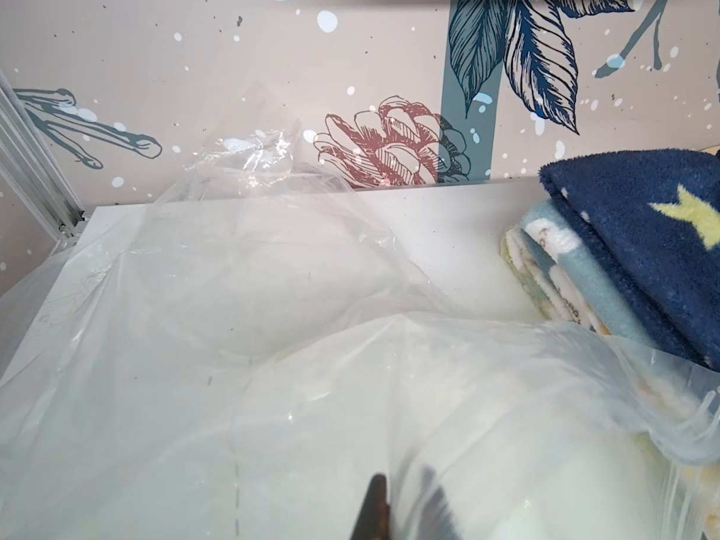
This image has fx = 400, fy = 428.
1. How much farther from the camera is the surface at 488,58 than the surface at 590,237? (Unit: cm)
20.1 centimeters.
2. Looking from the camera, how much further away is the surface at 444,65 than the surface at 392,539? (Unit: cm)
Roughly 44.0 centimeters.
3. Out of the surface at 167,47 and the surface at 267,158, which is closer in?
The surface at 167,47 is closest.
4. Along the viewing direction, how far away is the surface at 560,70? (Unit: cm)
Depth: 53.0 centimeters.
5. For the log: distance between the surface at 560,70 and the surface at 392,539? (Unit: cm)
My estimate is 61.6 centimeters.
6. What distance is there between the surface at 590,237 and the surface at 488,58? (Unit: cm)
Looks like 31.6 centimeters.
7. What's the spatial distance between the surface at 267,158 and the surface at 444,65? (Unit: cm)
roughly 27.3 centimeters
